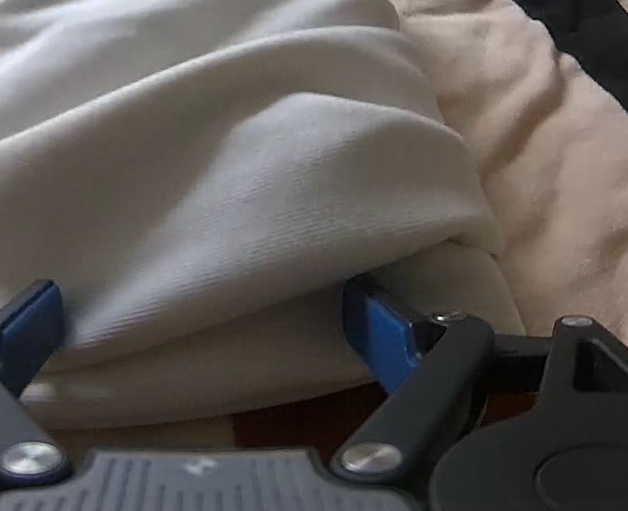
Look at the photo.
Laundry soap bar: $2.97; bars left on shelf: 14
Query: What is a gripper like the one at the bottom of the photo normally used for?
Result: Grasping and holding objects
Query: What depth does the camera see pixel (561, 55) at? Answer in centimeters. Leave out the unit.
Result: 27.9
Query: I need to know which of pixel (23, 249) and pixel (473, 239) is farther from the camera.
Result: pixel (473, 239)
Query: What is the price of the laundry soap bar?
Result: The laundry soap bar costs $2.97.
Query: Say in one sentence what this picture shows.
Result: A gripper with blue-tipped fingers is positioned at the edge of a folded off-white piece of fabric.
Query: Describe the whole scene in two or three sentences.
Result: A soft, off-white cloth lies in loose folds across most of the view, with a peach-beige fabric to its right and something black in the top right corner. At the bottom, a dark grey and black gripper reaches in with its two fingers apart. A dark reddish-brown patch shows beneath the edge of the pale cloth.
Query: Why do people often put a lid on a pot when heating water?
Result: A lid keeps heat in, so the water boils faster.
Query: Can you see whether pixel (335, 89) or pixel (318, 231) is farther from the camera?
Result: pixel (335, 89)
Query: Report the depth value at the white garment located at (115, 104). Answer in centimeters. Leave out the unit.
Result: 15.1
